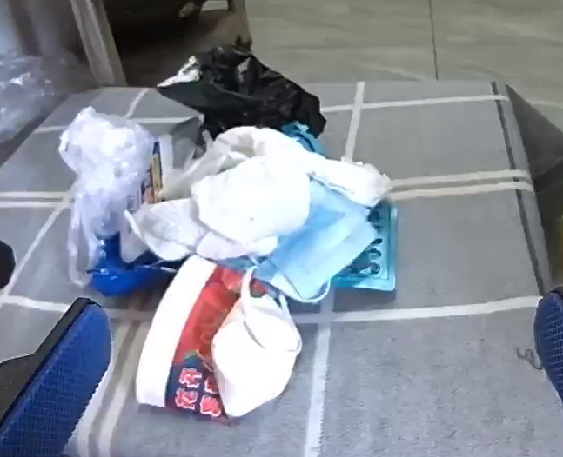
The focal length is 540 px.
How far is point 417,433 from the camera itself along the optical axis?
0.253 m

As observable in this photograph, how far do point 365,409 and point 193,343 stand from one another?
9.9cm

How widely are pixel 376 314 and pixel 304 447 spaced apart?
9.5 cm

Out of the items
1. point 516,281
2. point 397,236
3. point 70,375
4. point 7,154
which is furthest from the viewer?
point 7,154

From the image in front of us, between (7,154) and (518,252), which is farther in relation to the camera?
(7,154)

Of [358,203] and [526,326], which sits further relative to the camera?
[358,203]

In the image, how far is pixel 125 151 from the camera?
343 millimetres

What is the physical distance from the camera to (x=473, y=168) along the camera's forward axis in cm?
39.6

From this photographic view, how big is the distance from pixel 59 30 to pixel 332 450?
105.9cm

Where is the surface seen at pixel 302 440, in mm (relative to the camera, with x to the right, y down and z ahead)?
(9, 110, 263)

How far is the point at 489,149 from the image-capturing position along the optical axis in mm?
410

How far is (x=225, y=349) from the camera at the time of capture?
0.276 metres

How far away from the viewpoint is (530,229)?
337 mm

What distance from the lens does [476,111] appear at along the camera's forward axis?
0.452 metres

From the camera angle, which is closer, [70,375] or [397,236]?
[70,375]

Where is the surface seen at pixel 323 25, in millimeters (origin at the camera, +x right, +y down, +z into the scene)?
(96, -483, 1213)

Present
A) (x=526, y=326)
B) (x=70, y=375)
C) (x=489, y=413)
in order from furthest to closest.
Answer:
1. (x=526, y=326)
2. (x=489, y=413)
3. (x=70, y=375)

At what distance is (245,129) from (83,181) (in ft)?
0.424

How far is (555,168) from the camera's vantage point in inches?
20.20

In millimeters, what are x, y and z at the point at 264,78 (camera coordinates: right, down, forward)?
(-13, -106, 372)

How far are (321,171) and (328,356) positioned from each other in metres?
0.119

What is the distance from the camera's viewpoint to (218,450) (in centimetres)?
26.5

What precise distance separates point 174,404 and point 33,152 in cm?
36.1
